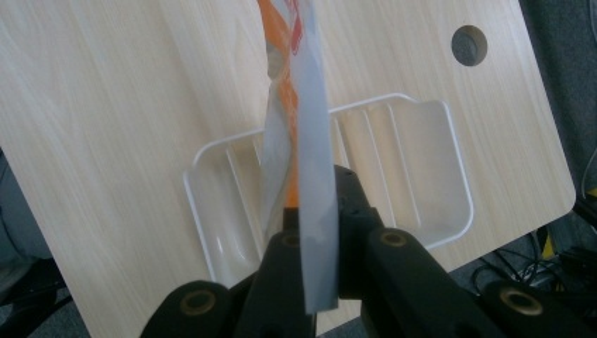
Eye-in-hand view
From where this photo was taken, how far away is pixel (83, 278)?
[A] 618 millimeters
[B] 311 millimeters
[B] 311 millimeters

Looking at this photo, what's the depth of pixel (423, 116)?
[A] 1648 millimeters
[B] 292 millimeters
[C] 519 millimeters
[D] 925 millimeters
[B] 292 millimeters

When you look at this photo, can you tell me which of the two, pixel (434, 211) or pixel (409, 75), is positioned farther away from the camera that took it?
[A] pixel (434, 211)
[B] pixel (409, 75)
[B] pixel (409, 75)

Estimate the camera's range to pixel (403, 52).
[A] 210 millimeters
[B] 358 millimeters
[B] 358 millimeters

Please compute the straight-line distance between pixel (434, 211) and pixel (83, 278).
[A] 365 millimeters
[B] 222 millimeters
[A] 365 millimeters

